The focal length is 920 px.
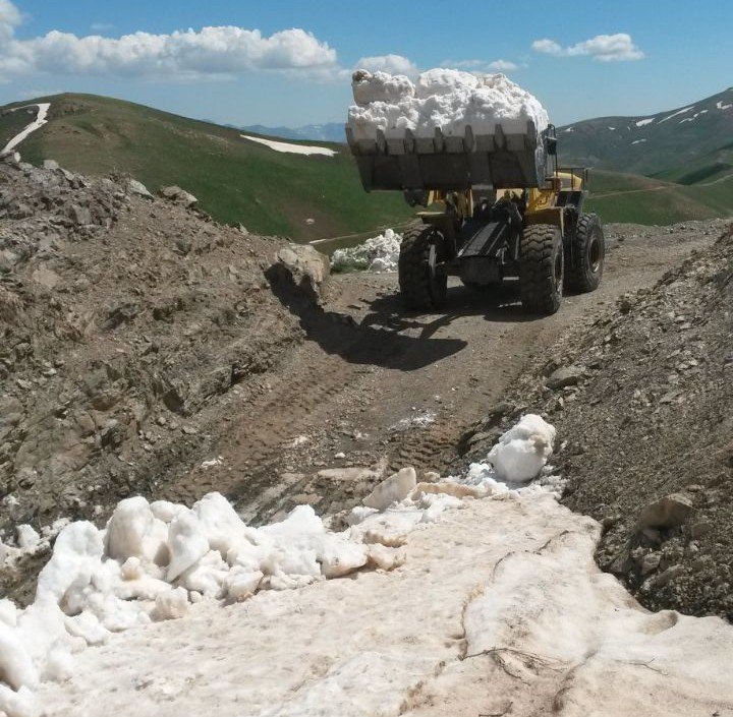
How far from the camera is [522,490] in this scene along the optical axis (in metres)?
8.95

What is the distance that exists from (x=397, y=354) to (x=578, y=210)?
5.48 metres

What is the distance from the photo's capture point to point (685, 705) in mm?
4703

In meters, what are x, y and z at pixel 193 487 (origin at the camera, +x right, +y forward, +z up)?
(-2.09, 11.12, -1.57)

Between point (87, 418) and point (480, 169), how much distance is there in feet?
23.8

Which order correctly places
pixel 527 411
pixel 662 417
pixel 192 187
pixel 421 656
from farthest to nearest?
pixel 192 187 → pixel 527 411 → pixel 662 417 → pixel 421 656

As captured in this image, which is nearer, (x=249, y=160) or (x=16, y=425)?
(x=16, y=425)

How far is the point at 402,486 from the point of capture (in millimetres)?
8875

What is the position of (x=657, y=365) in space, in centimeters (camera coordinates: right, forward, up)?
(328, 1037, -8)

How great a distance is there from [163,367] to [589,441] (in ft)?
19.2

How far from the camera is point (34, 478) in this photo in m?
10.3

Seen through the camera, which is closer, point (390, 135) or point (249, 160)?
point (390, 135)

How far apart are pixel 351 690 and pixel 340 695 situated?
79mm

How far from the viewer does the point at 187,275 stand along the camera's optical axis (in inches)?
544

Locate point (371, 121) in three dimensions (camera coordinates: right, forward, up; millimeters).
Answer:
(72, 14438, 3729)

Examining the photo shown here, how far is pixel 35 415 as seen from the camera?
1053 cm

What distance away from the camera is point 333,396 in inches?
523

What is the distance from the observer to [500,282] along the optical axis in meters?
15.8

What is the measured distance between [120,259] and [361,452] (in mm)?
4548

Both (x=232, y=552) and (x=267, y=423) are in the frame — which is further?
(x=267, y=423)

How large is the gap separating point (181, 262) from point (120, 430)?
360cm

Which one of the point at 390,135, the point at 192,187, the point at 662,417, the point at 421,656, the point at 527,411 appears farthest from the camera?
the point at 192,187

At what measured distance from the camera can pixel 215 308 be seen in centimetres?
1358
